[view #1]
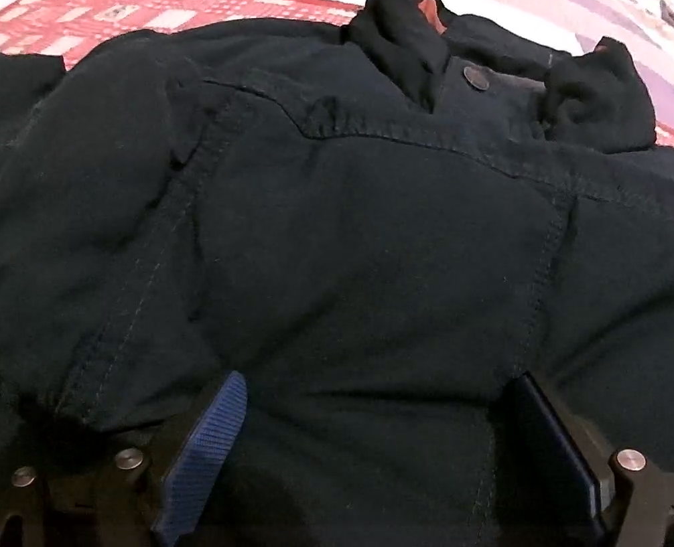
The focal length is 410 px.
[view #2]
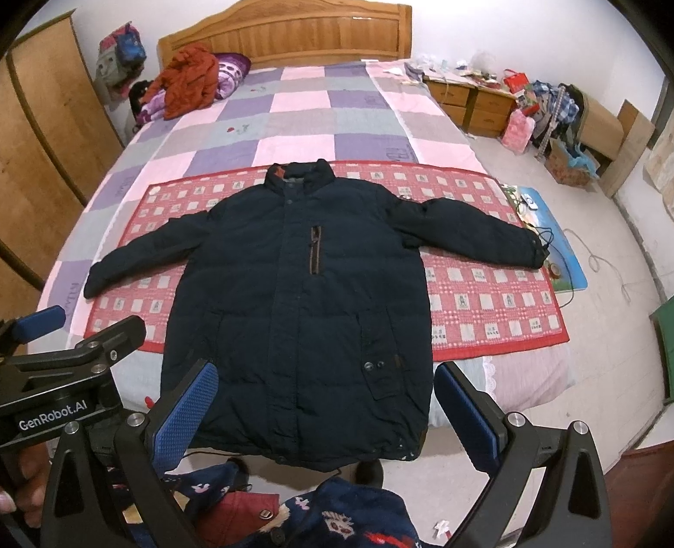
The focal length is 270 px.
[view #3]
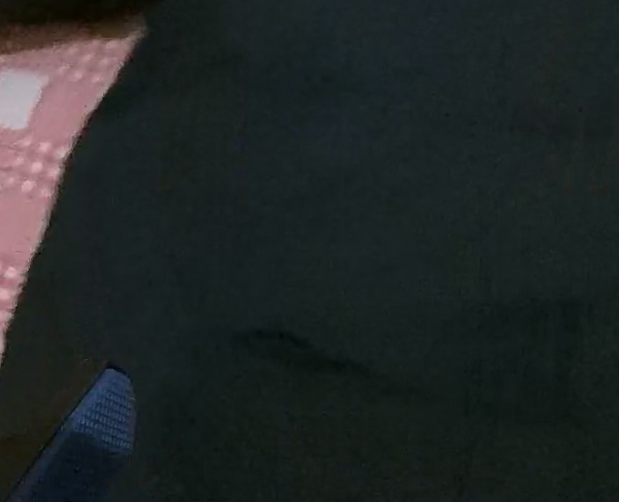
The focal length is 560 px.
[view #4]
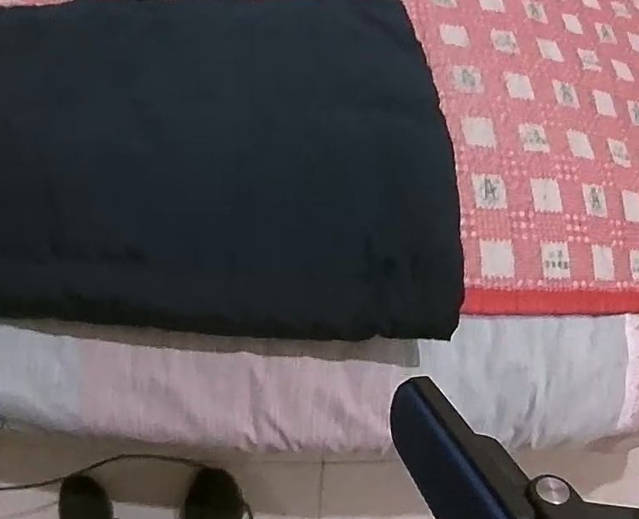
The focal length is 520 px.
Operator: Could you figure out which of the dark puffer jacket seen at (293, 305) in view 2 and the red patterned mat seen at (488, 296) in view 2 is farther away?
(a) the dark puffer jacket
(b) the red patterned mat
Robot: b
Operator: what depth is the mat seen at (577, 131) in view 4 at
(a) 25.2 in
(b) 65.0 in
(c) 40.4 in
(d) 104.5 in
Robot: a
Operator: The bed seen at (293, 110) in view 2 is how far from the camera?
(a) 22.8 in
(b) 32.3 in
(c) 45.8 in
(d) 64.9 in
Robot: c
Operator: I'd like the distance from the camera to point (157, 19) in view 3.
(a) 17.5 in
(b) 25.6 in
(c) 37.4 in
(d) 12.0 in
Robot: d
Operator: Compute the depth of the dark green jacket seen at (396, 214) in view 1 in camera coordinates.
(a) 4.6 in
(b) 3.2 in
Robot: a
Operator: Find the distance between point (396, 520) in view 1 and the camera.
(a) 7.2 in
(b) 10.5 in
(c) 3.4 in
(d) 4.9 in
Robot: c
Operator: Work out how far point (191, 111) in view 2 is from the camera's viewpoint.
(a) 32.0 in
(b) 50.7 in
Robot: b
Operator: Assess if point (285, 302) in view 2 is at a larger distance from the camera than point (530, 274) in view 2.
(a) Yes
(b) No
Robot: b
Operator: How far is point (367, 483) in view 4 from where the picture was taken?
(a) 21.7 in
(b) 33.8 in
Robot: b
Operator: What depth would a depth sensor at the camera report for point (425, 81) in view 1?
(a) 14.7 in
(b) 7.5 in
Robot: b
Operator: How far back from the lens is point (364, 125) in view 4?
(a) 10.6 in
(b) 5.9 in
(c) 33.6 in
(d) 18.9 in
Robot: d
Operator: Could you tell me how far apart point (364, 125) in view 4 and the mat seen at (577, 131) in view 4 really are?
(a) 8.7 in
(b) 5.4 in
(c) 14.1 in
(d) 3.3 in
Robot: c
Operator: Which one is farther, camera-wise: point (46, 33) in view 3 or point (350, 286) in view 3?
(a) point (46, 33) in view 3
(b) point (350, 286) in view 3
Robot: a
